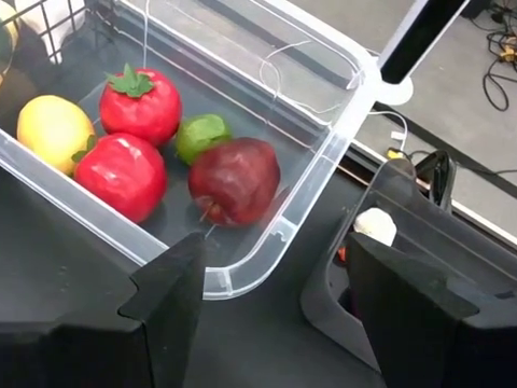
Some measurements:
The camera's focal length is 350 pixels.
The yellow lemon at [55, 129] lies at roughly 26.4 centimetres from the camera.
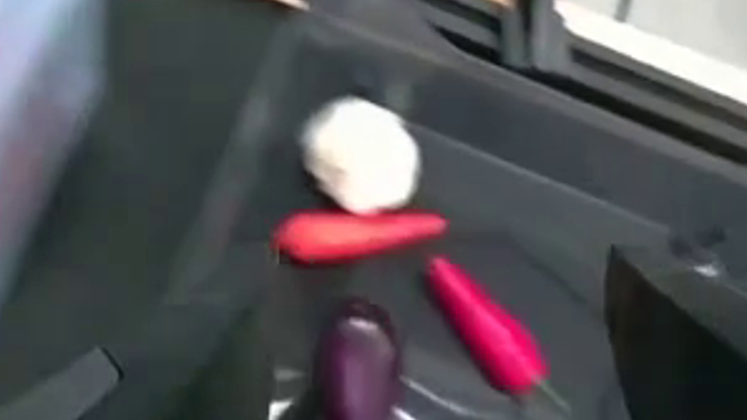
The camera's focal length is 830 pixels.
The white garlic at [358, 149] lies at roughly 27.1 centimetres from the camera.
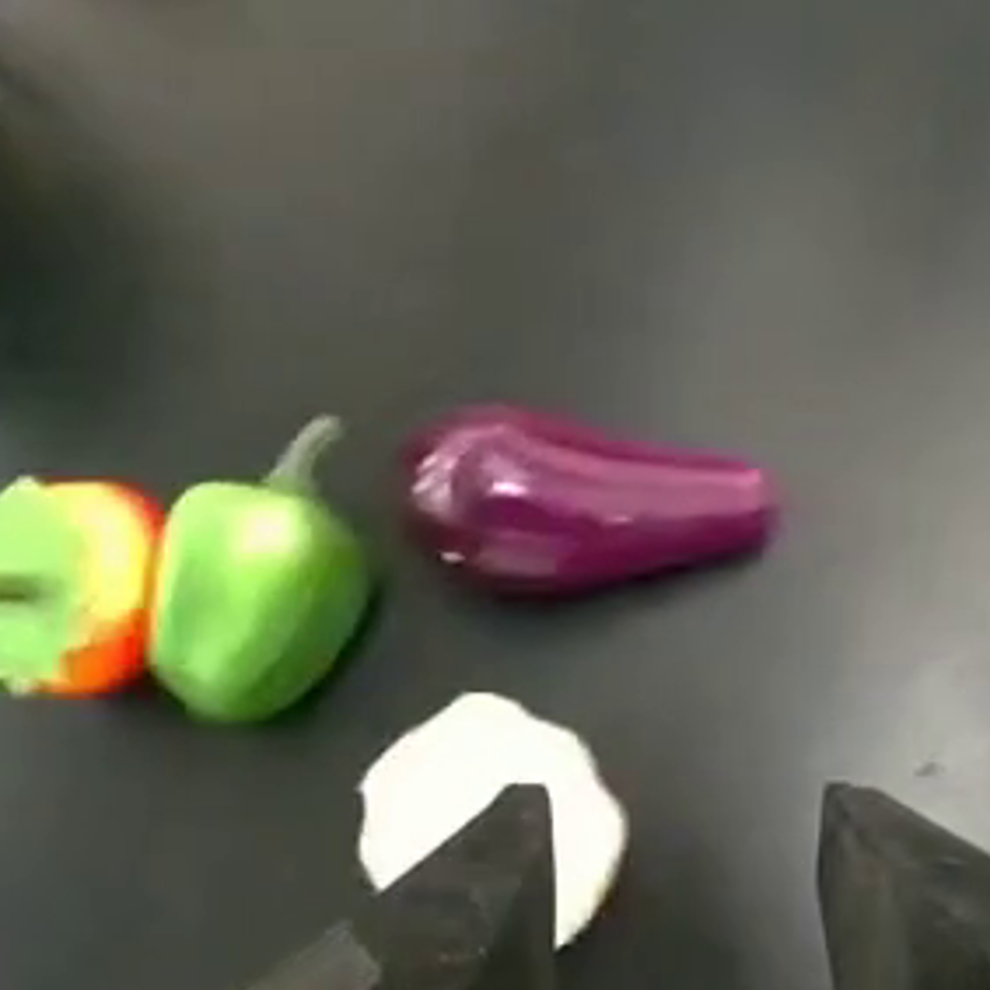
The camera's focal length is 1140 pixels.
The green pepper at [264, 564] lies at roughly 15.9 centimetres from the camera.
